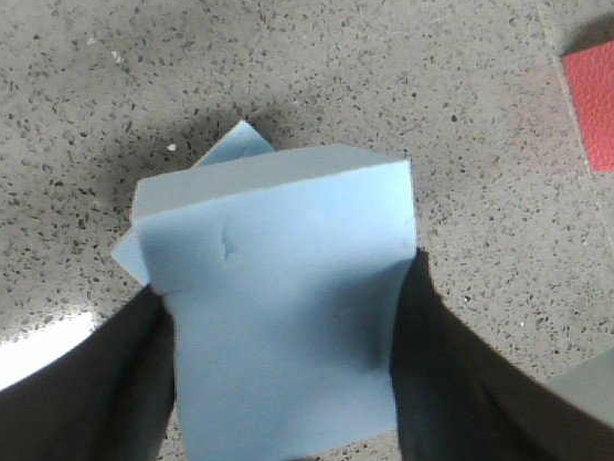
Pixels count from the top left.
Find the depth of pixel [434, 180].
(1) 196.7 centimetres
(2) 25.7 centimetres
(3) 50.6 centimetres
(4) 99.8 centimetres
2
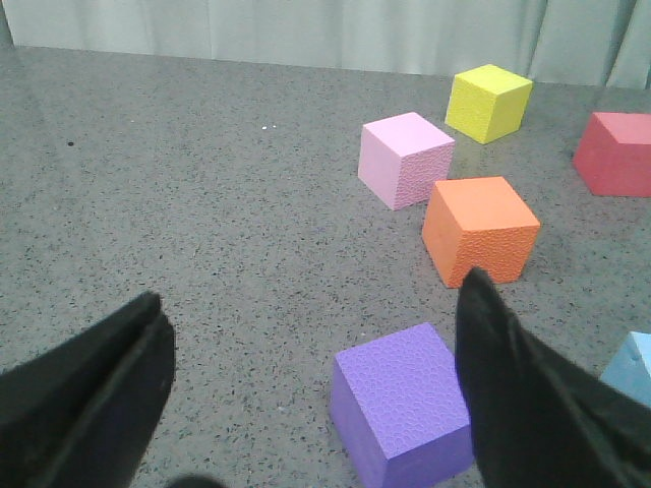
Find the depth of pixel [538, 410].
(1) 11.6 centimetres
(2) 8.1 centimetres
2
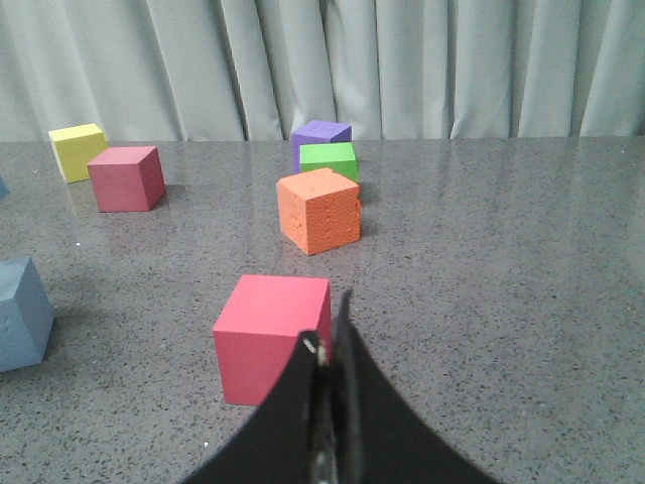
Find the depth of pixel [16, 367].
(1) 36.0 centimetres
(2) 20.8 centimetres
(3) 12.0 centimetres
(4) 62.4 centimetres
1
